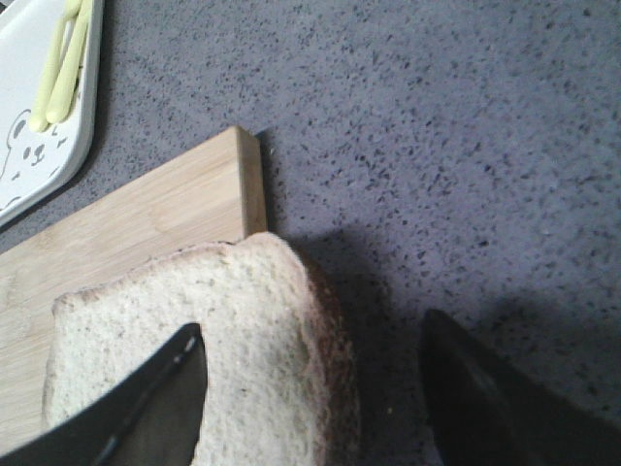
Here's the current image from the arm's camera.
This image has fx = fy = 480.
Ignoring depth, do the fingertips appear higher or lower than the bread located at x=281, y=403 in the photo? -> Higher.
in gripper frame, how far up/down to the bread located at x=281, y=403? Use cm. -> Down by 2.7 centimetres.
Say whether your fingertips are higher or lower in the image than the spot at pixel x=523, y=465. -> Higher.
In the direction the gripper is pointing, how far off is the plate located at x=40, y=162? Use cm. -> Approximately 23.9 centimetres.
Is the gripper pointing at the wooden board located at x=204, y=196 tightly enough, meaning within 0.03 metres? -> No.
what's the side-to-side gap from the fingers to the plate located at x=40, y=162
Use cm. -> Left by 19.6 centimetres.
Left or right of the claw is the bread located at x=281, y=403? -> Left.
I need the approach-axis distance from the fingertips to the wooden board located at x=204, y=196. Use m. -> Approximately 0.107 metres.
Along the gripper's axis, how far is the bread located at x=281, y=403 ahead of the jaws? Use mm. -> Approximately 14 millimetres.
